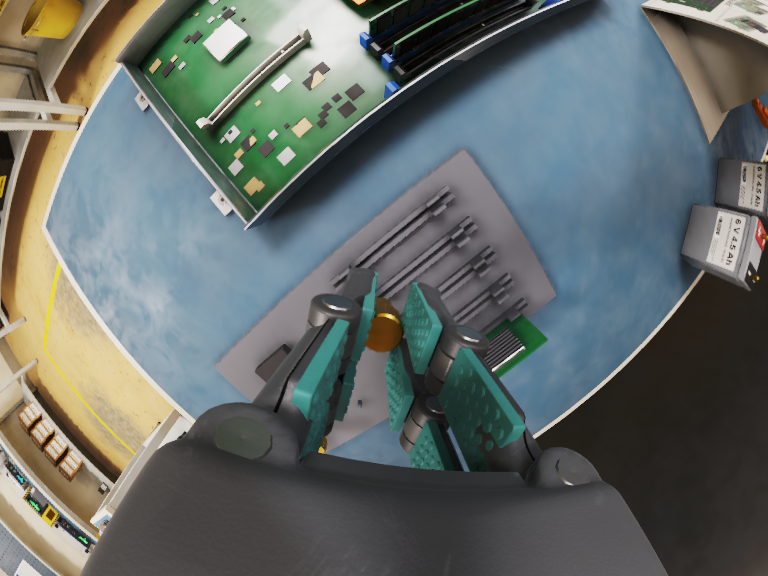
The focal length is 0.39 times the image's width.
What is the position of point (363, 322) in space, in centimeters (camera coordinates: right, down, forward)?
(-0.6, 1.1, 9.3)

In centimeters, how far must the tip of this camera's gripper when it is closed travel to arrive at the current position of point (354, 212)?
11.6

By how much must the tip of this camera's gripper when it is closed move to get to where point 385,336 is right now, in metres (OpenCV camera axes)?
(0.002, -0.001, 0.007)

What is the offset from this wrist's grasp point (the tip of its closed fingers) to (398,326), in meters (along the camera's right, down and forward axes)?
(0.007, -0.006, 0.005)

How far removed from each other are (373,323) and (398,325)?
1.1 centimetres

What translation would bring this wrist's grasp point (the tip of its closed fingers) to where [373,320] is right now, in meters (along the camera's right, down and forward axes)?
(-0.004, -0.009, 0.004)

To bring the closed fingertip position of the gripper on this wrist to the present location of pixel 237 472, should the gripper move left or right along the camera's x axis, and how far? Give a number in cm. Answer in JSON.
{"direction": "left", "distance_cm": 1.6}

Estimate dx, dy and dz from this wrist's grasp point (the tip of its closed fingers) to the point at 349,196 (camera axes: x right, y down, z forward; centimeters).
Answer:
(-2.4, -8.9, 7.9)

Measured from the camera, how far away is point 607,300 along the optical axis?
0.240m

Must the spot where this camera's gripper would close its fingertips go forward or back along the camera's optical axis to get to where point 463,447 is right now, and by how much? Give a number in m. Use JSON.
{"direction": "back", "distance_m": 0.060}

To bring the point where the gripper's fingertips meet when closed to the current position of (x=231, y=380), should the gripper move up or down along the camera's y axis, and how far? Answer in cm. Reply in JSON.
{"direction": "down", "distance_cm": 6.5}

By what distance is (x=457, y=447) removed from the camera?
0.293 metres

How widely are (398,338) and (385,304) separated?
1.8 centimetres

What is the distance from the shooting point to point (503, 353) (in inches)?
7.73

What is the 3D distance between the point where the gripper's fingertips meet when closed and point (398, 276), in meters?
0.094

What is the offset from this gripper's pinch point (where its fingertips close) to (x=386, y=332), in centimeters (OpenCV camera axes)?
(0.2, -0.3, 0.6)

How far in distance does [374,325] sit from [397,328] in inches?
0.41

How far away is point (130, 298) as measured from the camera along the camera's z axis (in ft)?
0.739

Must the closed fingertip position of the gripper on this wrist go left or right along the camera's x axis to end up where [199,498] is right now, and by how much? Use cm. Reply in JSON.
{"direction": "left", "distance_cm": 1.9}

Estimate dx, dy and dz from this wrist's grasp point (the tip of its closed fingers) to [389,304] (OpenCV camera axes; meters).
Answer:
(0.004, -0.015, 0.031)
